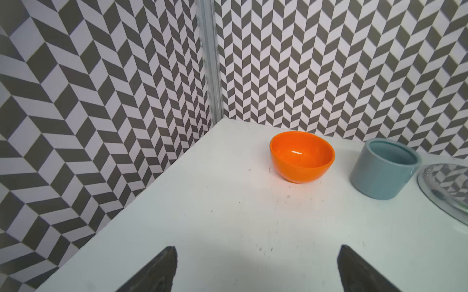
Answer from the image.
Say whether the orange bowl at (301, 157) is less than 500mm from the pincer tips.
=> Yes
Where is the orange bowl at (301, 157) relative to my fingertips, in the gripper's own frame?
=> 130mm to the right / 87mm down / 268mm forward
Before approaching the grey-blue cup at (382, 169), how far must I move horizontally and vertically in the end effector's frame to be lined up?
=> 219mm to the right / 49mm down
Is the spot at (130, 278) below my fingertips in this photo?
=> Yes
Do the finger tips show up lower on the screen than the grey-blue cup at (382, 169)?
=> Yes
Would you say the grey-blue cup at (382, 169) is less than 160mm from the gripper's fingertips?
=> No
